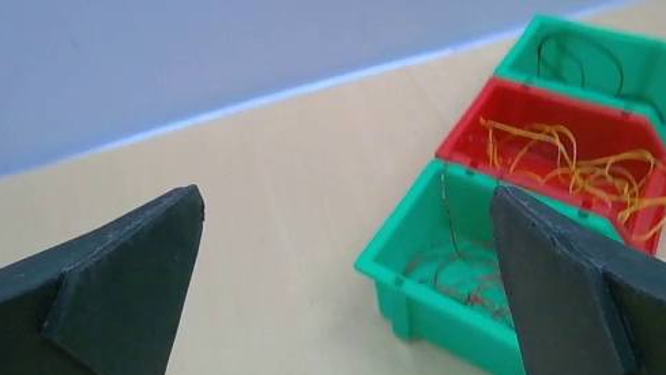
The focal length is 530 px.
Q: Which direction, left or right, aligns the end effector with the red plastic bin at (605, 131)?
A: right
Q: What is the forward (approach-axis) distance from the jaw tips to the red plastic bin at (605, 131)? In mm, please.
A: 212 mm
